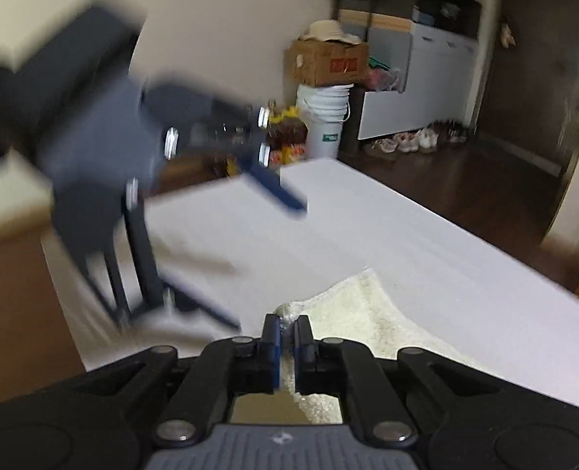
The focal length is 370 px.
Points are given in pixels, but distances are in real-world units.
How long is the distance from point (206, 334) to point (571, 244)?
6.450 ft

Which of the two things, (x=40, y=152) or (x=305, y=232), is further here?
(x=305, y=232)

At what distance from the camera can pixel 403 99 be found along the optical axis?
2259mm

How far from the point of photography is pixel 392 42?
210.5 cm

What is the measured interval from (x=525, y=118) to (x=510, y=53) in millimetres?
601

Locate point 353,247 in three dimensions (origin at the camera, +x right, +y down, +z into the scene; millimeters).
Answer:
(60, 11, 340)

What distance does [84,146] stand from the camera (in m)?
0.169

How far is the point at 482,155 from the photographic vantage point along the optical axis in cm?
262.4

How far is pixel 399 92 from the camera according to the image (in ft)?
7.192

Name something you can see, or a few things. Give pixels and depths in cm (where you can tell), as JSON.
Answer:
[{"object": "dark door", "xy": [538, 68], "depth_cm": 235.7}, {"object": "white bucket", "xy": [325, 116], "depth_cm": 194.2}, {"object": "towel", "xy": [361, 314]}, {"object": "cardboard box", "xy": [328, 62], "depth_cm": 178.4}]

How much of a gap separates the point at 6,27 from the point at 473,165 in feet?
9.381

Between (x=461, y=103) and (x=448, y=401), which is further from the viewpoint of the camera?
(x=461, y=103)

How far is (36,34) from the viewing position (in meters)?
1.042

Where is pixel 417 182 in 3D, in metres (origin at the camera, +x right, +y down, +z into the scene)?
(0.741, -0.307, 2.027)

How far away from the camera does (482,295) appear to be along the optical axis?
0.963ft

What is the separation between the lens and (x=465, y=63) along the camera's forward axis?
258.6 centimetres

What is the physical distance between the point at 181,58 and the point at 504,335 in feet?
5.667

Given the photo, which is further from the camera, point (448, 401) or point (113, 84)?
point (113, 84)
